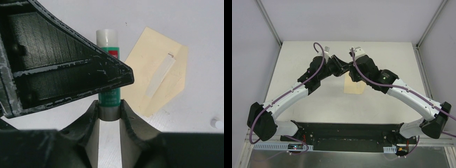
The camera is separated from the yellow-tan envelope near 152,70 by 40.9cm.
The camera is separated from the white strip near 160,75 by 40.5cm.
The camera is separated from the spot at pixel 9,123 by 42.4cm.
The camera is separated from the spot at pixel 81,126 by 8.2cm.
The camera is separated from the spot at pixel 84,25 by 44.7cm.
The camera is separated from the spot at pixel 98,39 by 12.1cm.
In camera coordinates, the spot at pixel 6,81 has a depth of 8.1cm.
